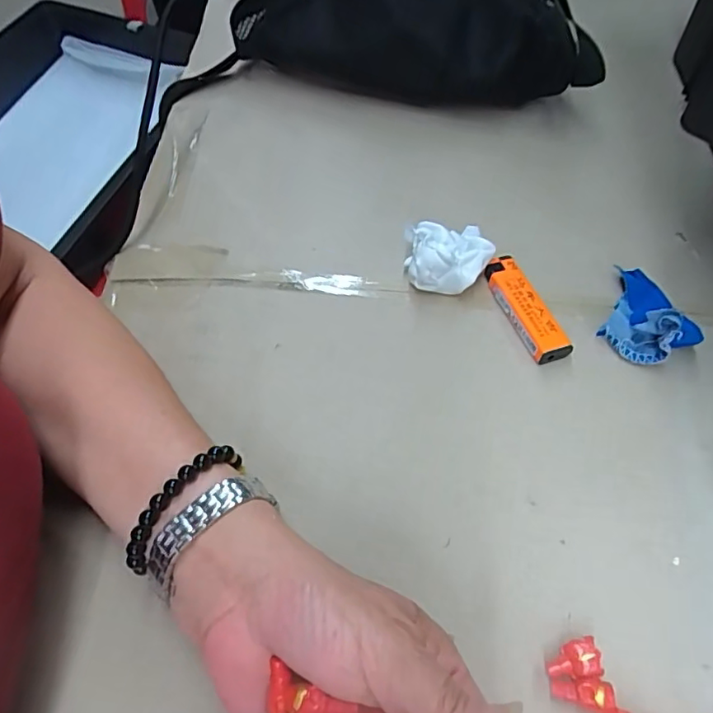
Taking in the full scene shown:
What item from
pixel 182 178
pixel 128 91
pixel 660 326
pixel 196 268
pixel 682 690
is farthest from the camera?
pixel 128 91

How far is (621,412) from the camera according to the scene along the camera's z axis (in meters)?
0.32

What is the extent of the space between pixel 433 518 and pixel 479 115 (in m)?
0.35

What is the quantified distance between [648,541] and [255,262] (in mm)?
287

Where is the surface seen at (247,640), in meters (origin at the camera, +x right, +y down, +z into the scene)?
(-0.041, 0.107, 0.208)

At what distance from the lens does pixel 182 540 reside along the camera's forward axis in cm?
23.3

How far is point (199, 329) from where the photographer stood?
351 millimetres

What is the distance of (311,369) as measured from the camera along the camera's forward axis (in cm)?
33.2

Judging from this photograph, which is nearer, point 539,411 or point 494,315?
point 539,411

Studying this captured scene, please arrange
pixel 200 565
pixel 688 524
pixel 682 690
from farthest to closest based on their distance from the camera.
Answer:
pixel 688 524 > pixel 682 690 > pixel 200 565

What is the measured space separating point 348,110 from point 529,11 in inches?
6.17

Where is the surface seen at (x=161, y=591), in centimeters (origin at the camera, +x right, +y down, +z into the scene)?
(-8.4, 10.2, 24.0)

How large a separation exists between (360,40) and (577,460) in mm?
347

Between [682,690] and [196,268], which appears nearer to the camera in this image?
[682,690]

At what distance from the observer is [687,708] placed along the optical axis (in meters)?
0.25

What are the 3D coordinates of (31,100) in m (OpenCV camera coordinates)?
(-0.512, -0.404, 0.914)

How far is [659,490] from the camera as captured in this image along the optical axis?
0.30 metres

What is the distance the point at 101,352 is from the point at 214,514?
0.366 feet

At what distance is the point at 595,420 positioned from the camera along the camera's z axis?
12.61 inches

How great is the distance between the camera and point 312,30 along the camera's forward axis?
1.474ft

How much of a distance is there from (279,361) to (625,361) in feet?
0.70

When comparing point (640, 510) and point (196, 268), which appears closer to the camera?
point (640, 510)

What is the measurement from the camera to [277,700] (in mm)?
198
